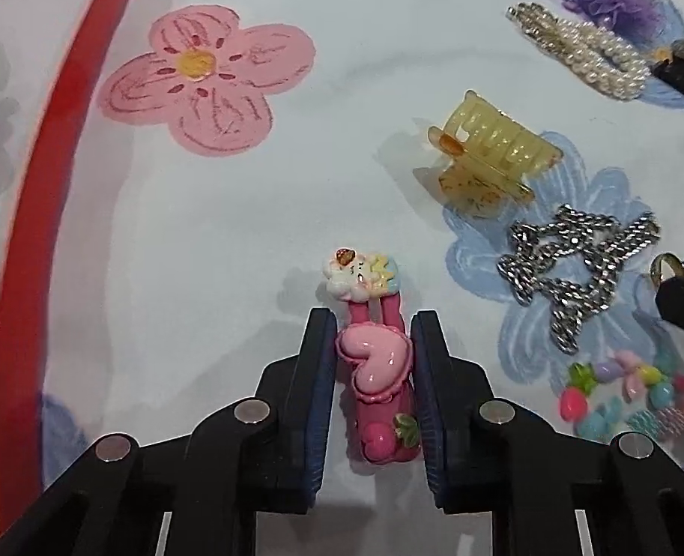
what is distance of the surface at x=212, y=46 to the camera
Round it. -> It's roughly 16 cm from the lens.
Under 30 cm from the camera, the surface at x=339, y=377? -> yes
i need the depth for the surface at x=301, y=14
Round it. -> It's roughly 18 cm from the lens.
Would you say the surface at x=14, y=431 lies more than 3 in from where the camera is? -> yes
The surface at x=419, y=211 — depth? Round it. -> Depth: 16 cm.
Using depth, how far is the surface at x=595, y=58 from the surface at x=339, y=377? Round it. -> Approximately 21 cm.
